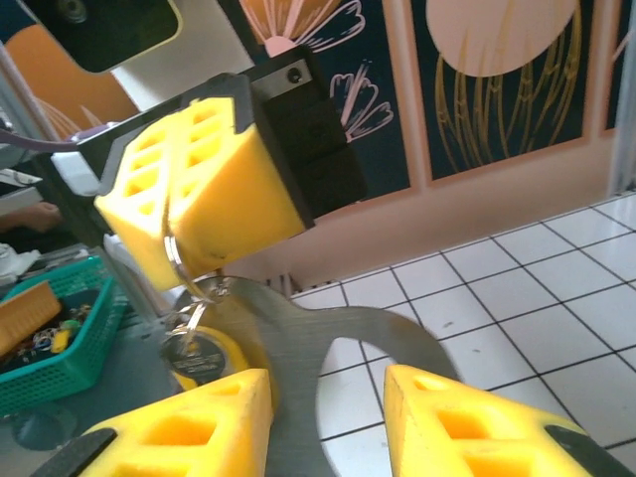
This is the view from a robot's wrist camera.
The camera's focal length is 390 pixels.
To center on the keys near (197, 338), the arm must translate left.
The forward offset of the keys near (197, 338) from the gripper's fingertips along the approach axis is 0.4 inches.
